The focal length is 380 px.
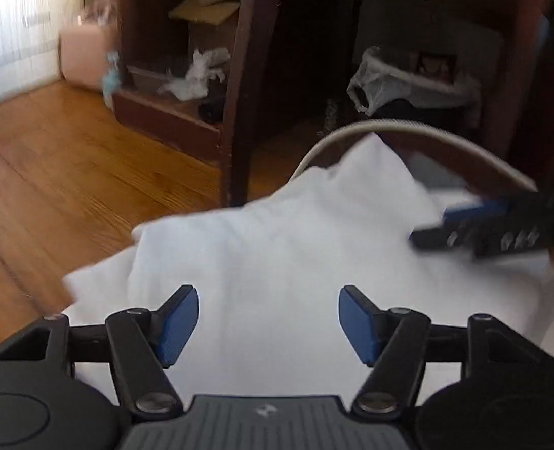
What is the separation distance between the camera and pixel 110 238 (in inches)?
21.51

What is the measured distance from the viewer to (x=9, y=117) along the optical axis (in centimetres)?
84.0

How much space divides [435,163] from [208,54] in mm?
644

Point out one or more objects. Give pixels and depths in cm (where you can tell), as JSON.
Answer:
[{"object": "pink bag", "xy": [86, 49], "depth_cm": 90.6}, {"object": "dark wooden chair leg", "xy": [245, 95], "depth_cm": 48.4}, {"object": "white garment", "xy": [276, 257]}]

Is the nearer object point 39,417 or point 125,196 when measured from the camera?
point 39,417

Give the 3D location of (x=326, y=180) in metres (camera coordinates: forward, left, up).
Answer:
(0.305, -0.040, 0.036)

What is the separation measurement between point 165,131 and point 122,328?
73.5 cm

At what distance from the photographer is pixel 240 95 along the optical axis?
480 millimetres

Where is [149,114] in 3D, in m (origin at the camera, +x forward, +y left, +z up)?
(0.769, 0.277, 0.240)

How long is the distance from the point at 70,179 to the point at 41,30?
0.69 metres

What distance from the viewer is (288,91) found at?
78.6 centimetres

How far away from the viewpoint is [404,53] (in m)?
0.70

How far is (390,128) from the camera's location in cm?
34.1

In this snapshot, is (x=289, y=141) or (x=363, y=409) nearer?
(x=363, y=409)

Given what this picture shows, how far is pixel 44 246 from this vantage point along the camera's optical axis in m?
0.51

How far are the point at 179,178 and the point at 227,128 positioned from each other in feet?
0.72

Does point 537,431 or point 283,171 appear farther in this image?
point 283,171

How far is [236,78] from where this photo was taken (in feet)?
1.55
